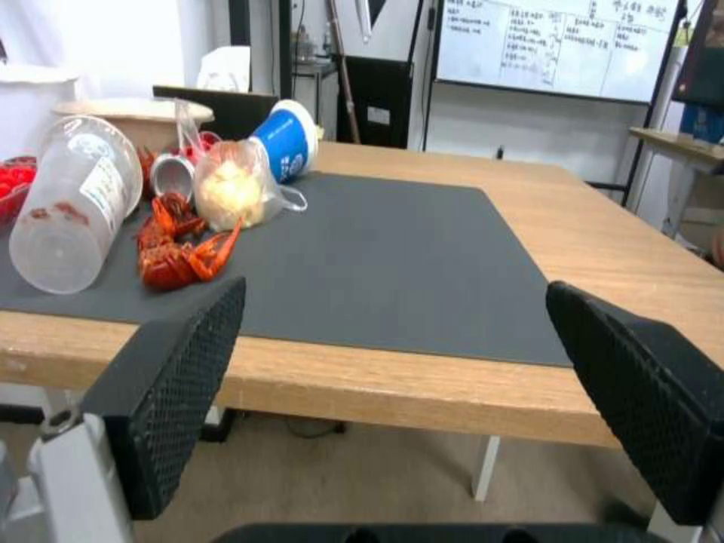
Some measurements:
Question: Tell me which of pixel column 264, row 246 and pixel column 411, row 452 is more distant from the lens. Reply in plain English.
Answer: Depth comparison of pixel column 264, row 246 and pixel column 411, row 452: the farther is pixel column 411, row 452.

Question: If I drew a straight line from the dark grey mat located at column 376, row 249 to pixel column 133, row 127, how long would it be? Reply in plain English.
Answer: The Euclidean distance from the dark grey mat located at column 376, row 249 to pixel column 133, row 127 measures 37.3 cm.

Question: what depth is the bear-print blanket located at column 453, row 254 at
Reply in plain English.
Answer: I don't see a bear-print blanket.

